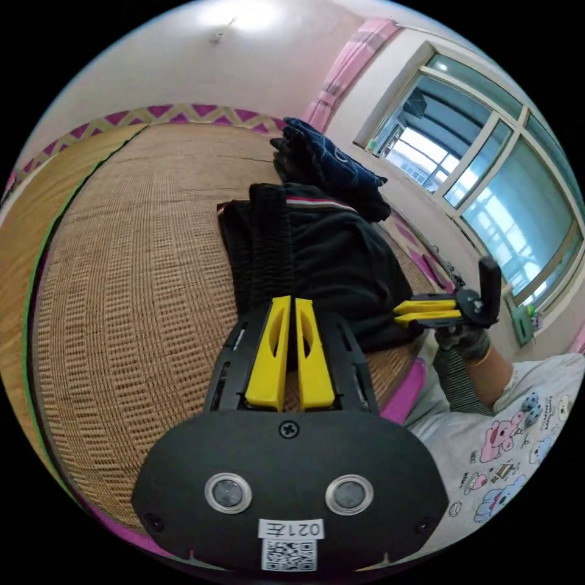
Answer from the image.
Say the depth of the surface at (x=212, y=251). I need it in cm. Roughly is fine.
22

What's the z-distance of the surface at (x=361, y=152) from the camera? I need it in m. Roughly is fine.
1.17

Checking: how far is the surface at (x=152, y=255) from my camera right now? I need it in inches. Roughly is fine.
7

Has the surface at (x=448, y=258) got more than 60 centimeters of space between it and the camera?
yes

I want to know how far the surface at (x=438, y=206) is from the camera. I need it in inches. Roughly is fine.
35

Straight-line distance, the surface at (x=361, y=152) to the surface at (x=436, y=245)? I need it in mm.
1058

